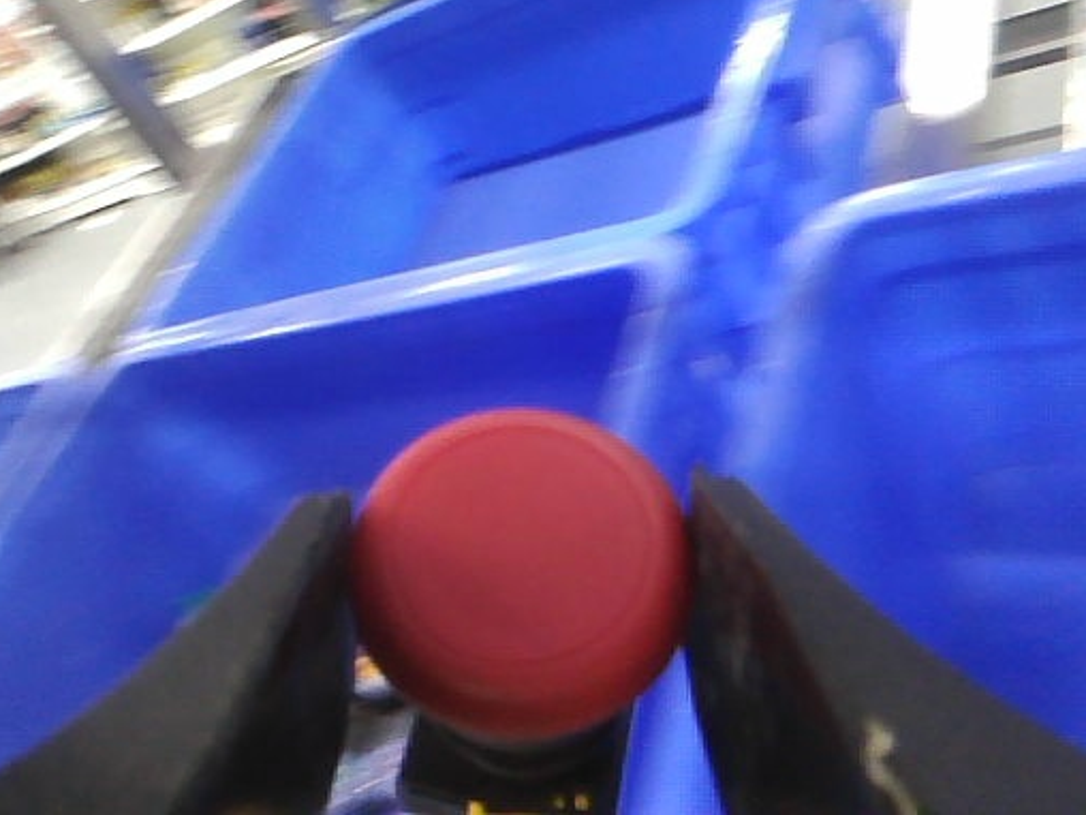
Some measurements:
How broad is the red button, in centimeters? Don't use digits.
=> Three centimetres
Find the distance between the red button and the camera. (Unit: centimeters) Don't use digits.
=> Ten centimetres
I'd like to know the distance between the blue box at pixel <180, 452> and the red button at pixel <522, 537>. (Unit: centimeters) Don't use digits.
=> Sixty-four centimetres
